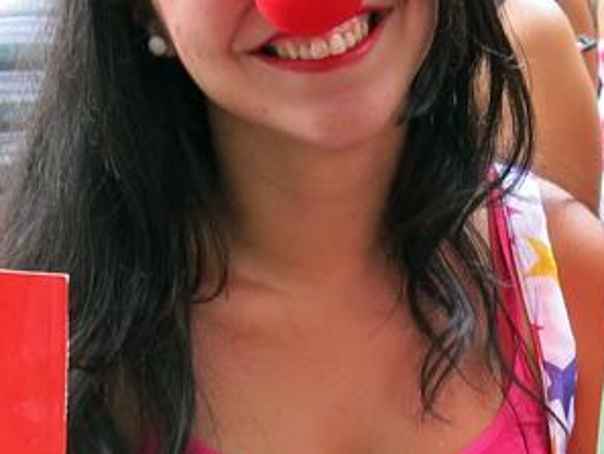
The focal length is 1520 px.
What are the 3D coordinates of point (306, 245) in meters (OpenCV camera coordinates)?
(0.00, 0.02, 1.55)

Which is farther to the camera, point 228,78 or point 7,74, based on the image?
point 7,74

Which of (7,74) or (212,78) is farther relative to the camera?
(7,74)

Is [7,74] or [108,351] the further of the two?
[7,74]

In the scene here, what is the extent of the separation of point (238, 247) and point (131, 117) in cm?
17

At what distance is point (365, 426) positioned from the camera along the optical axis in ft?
4.78

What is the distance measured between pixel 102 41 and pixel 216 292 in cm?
28

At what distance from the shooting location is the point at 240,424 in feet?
4.74

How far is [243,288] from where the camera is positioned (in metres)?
1.54

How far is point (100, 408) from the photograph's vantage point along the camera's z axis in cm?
146

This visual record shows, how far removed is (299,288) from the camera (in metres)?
1.54

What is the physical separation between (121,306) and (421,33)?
0.39 metres

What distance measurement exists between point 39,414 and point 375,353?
419 mm

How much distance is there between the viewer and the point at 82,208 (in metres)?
1.52

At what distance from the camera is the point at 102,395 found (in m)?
1.47

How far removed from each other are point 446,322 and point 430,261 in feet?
0.22

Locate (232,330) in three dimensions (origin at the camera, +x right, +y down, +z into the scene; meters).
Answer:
(-0.07, 0.10, 1.52)

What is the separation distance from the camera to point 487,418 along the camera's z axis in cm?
147

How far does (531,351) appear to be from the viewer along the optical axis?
150cm

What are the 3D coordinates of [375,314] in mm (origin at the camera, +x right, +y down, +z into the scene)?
(74, 89, 1544)

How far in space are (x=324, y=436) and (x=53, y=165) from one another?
39 centimetres
